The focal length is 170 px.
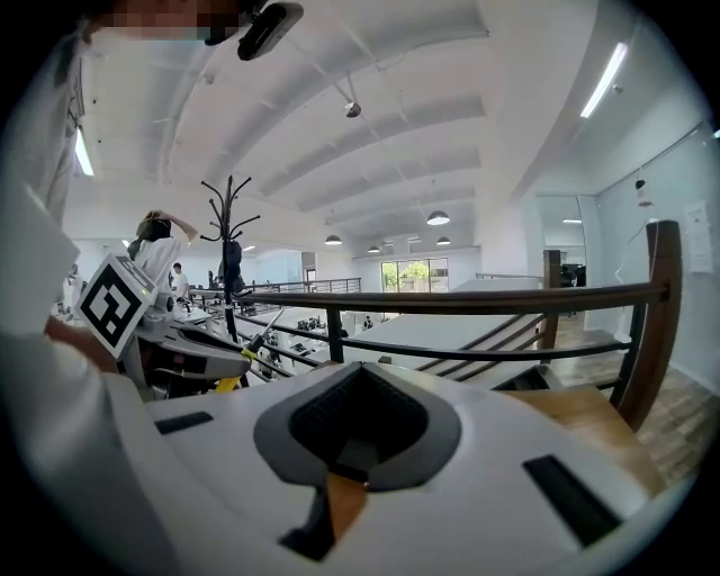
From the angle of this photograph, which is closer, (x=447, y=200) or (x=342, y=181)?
(x=342, y=181)

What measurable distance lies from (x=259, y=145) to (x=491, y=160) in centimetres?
443.5

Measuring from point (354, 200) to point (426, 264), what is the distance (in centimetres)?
316.8

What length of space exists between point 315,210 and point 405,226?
323.1 centimetres

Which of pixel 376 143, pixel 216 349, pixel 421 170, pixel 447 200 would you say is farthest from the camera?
pixel 447 200

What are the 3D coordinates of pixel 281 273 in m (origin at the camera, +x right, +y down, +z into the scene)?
(-2.811, -0.317, 5.541)

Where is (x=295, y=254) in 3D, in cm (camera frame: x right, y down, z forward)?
(-240.9, -100.9, 576.2)

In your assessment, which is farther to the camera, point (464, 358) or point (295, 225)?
point (295, 225)

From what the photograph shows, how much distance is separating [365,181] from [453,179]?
236.4 cm

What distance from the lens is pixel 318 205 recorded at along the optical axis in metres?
4.899

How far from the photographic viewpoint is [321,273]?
5551 millimetres

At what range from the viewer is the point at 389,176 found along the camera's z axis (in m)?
3.901

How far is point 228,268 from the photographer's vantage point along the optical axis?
75.9 cm

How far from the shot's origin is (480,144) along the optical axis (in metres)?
2.487

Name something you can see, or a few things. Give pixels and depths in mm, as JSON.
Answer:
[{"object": "coat stand", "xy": [231, 241], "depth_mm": 796}]

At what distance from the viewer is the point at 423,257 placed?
5.632 metres

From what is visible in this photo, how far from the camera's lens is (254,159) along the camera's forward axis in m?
2.816

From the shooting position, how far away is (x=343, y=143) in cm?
284.0
